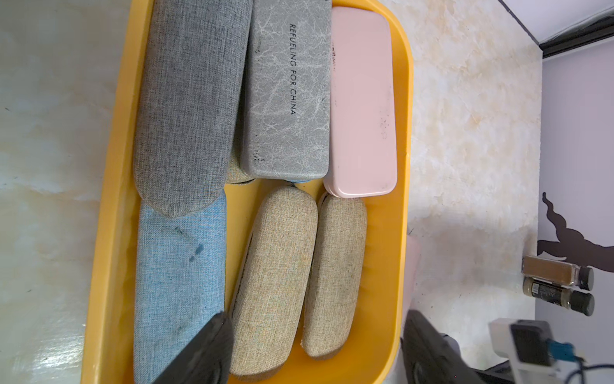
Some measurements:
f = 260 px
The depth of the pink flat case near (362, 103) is 23 centimetres.
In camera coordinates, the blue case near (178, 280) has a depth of 19 centimetres.
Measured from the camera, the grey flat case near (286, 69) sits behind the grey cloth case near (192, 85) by 4 centimetres.
